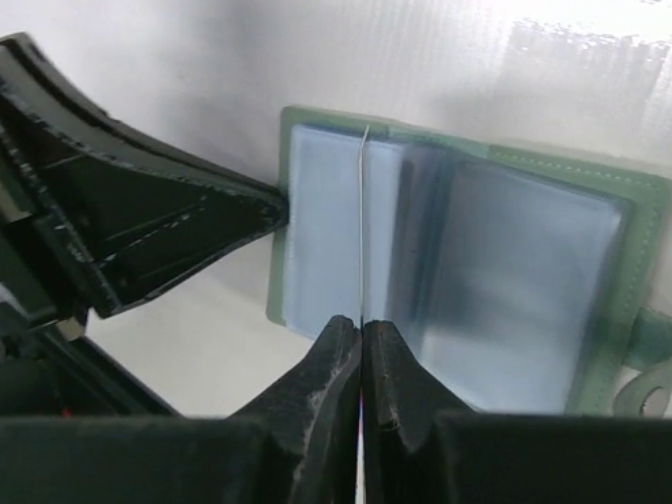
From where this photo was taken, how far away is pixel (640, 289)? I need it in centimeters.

16.2 cm

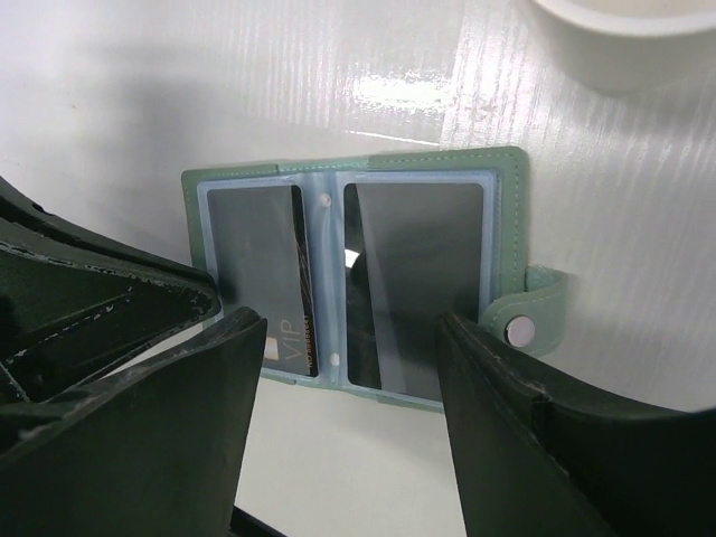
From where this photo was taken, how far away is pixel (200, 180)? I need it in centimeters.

21.5 cm

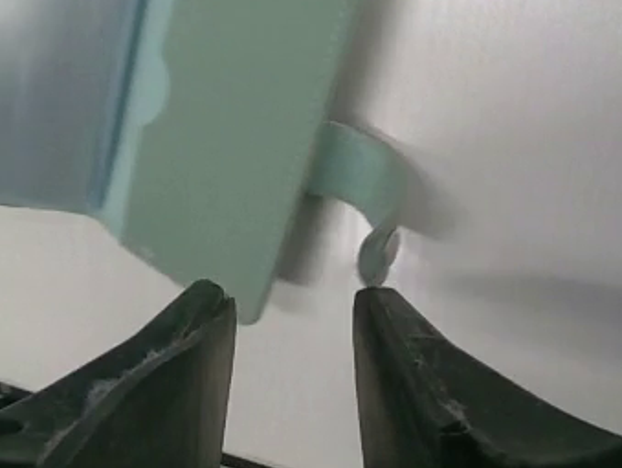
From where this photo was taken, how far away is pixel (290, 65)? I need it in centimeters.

19.2 cm

